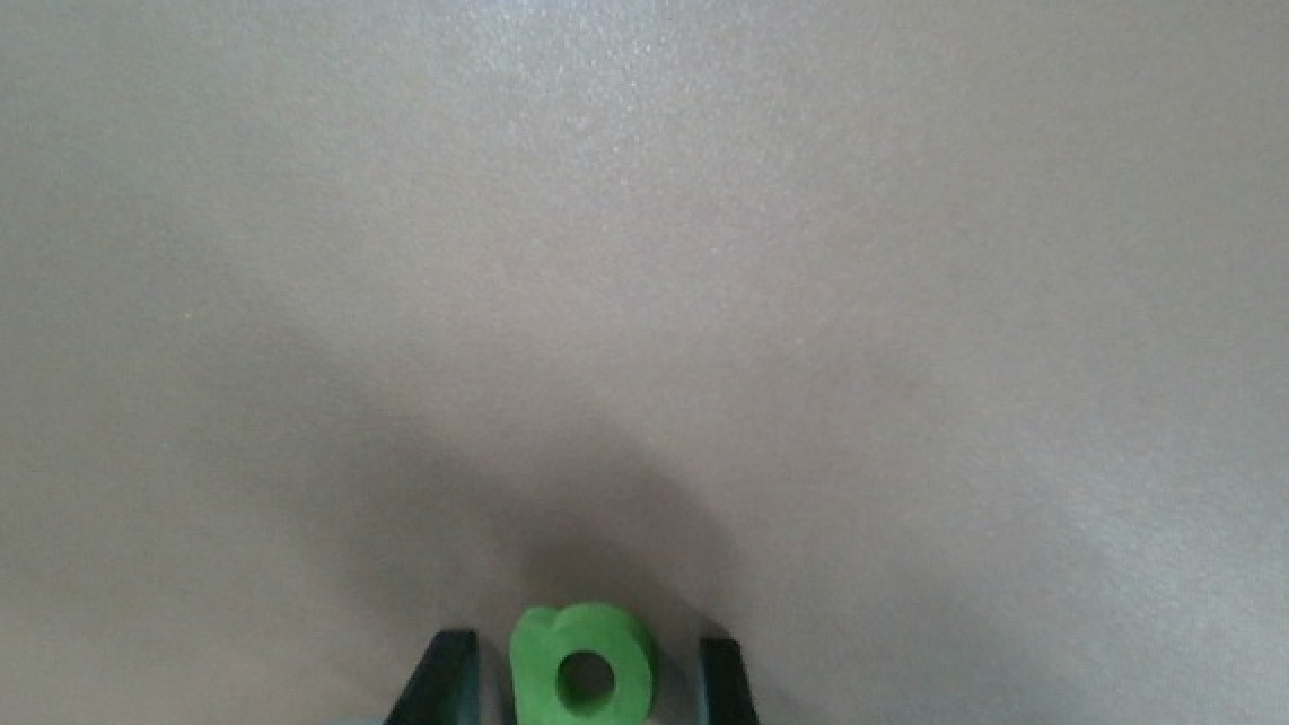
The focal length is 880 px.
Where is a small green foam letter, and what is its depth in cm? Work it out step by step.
Position in the image: (563, 714)
Endpoints: (515, 706), (652, 692)
Size in pixels = √((652 - 515)² + (706 - 692)²) = 138 px
Actual size ≈ 2.4 cm
Distance from the camera = focal length × actual size / size in pixels = 880 × 2.4 / 138 = 15.3 cm
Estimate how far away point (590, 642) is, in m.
0.148
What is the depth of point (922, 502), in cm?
15.2
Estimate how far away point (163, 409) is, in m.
0.154
